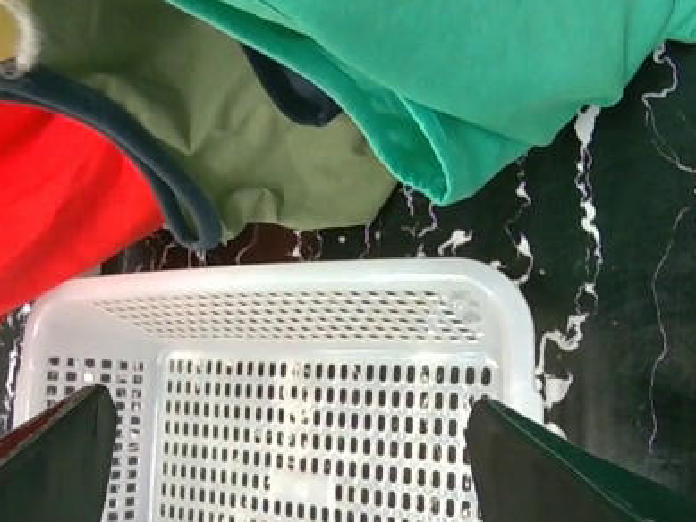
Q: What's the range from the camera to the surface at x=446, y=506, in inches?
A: It's roughly 16.5 in from the lens.
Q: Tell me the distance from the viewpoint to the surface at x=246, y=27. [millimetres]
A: Looks like 224 mm.
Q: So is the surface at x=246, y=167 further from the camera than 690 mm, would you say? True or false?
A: False.
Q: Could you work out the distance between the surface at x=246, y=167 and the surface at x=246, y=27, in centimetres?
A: That's roughly 22.7 cm.
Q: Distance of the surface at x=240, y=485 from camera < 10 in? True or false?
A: False.
